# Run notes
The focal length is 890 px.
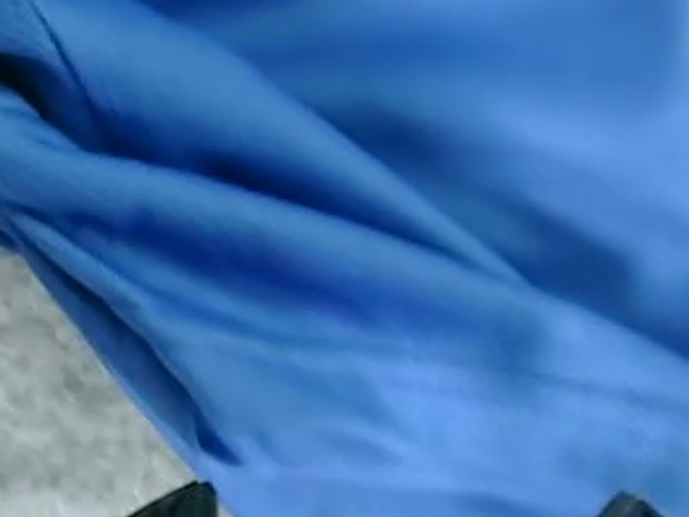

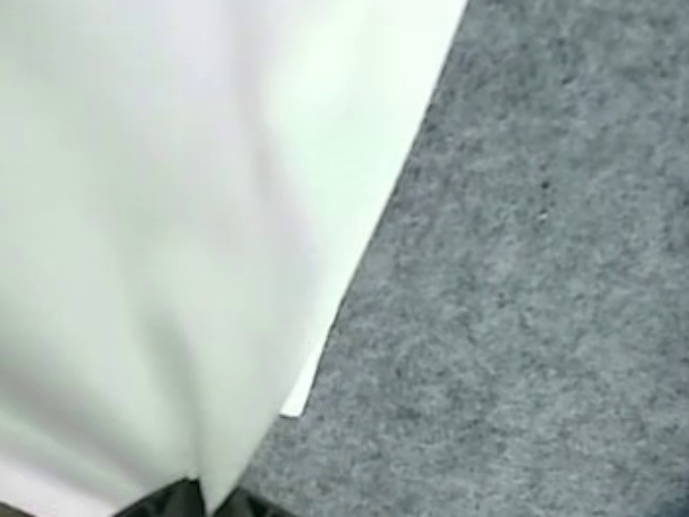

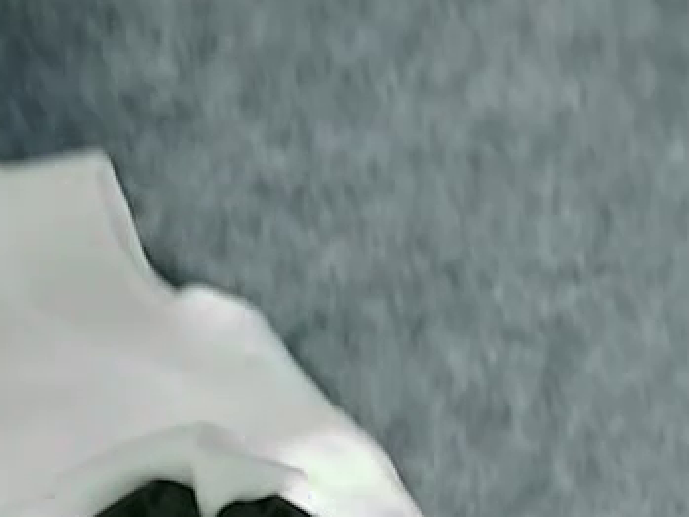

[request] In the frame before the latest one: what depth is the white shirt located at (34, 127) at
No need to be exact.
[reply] 6 inches
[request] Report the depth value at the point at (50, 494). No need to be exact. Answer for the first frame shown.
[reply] 6 inches
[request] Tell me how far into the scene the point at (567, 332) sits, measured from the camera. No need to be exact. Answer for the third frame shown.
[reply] 6 inches
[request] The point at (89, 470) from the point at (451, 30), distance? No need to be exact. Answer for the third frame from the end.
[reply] 4 inches
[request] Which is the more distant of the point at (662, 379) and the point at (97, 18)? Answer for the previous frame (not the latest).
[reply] The point at (662, 379)
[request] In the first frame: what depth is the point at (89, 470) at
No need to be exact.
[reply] 6 inches
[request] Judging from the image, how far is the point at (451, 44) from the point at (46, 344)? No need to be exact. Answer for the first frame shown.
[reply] 3 inches
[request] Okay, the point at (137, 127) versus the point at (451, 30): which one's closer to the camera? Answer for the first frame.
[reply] The point at (137, 127)
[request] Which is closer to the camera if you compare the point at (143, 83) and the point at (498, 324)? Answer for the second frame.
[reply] The point at (143, 83)
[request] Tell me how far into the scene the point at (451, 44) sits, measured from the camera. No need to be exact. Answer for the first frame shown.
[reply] 6 inches
